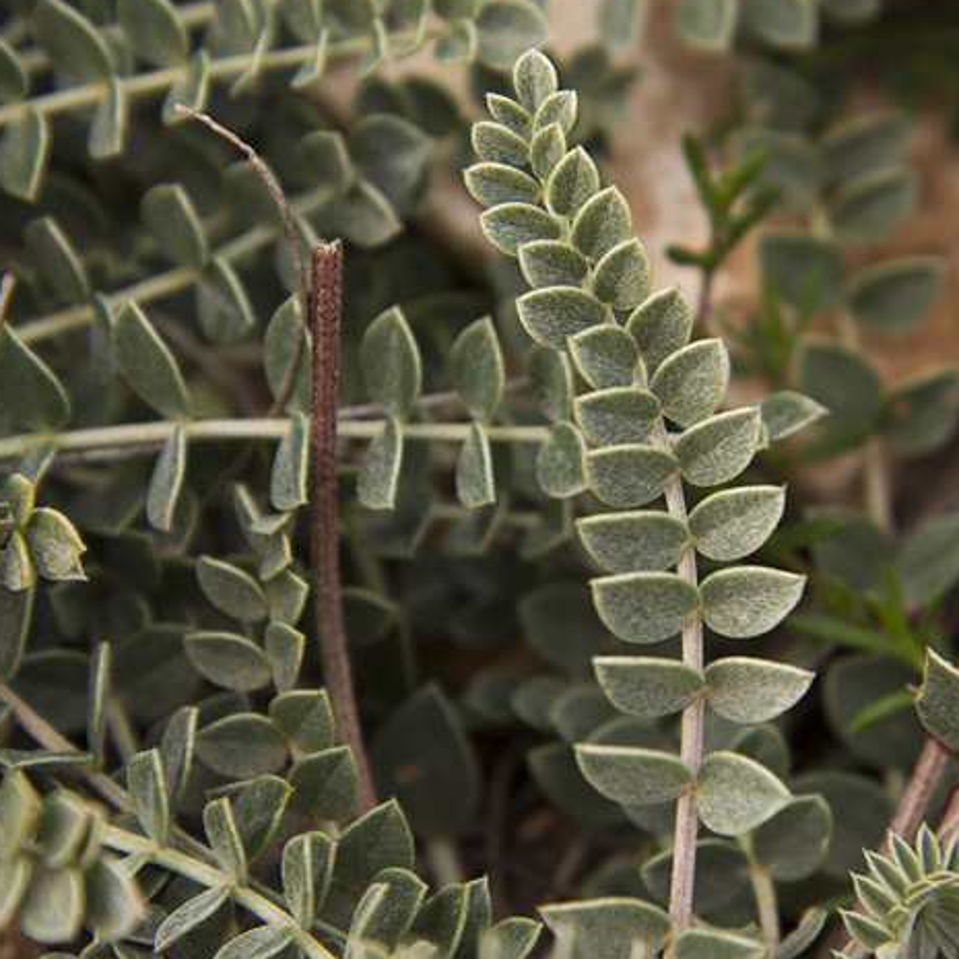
**Question:** Is pixel column 539, row 574 nearer the camera than the dry brown twig at column 322, row 456, or is it the reverse?
**Answer:** The dry brown twig at column 322, row 456.

**Question:** Is pixel column 382, row 846 nearer the camera than pixel column 953, row 333, or is it the reverse?
**Answer:** Pixel column 382, row 846.

**Question:** How far off is the leaf stem at column 194, row 432 from whoever took this picture (cm)? Roughly is fine.
**Answer:** 18 cm.

**Question:** What distance separates pixel column 646, row 615 from the camera (cm)? Roughly is fine.
**Answer:** 16 cm.

**Question:** distance the dry brown twig at column 322, row 456 and pixel column 646, row 615
(Unit: cm) Roughly is fine.
**Answer:** 3 cm.

